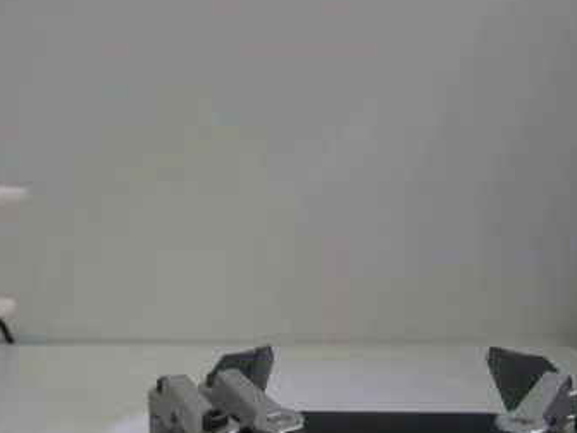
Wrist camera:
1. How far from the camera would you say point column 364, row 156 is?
24 in
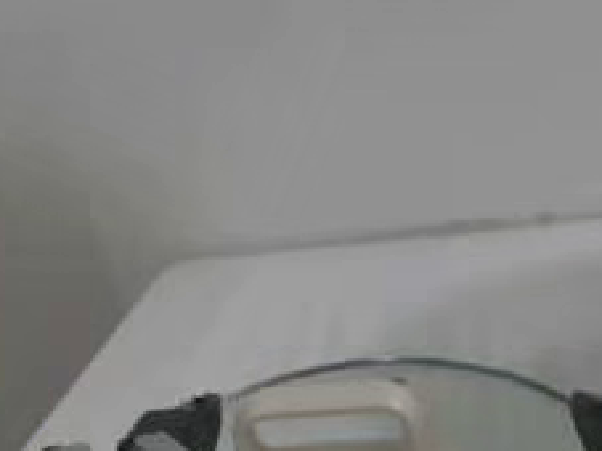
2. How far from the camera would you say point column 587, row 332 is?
21 in
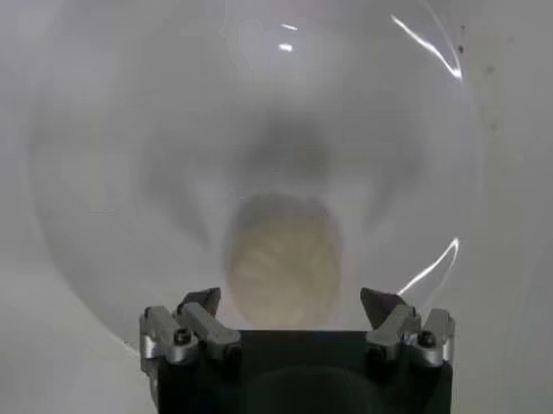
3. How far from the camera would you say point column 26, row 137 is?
10 in
